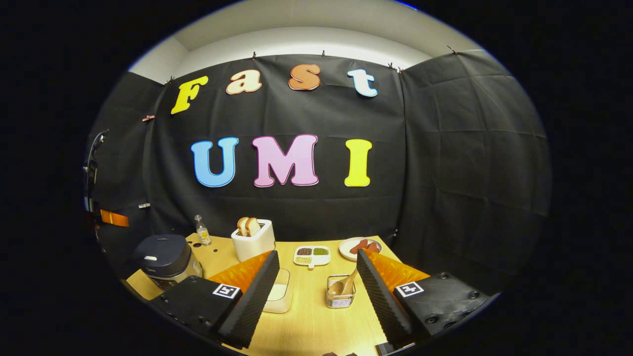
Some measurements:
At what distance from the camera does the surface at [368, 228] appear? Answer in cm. 96.6 cm
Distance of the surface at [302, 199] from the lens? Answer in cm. 86.3 cm
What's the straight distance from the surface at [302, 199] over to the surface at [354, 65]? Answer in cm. 116.5 cm
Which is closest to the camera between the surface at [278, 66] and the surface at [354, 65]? The surface at [278, 66]
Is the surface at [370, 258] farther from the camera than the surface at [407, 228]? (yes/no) No
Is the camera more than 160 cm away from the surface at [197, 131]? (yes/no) No
